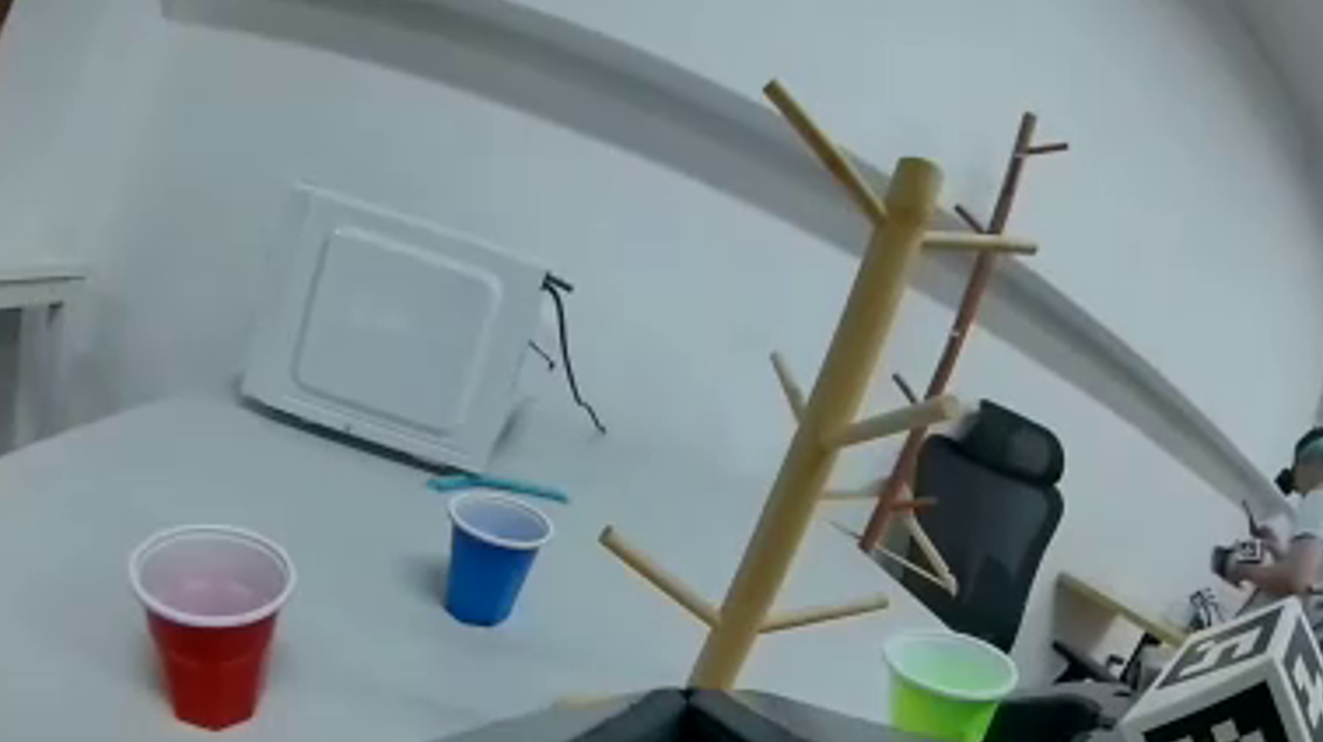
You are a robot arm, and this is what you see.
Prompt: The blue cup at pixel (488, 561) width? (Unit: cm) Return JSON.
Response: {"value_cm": 5.9}

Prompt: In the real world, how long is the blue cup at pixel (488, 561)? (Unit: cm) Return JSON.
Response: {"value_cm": 9.5}

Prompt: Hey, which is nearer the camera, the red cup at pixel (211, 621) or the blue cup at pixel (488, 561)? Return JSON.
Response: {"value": "red cup"}

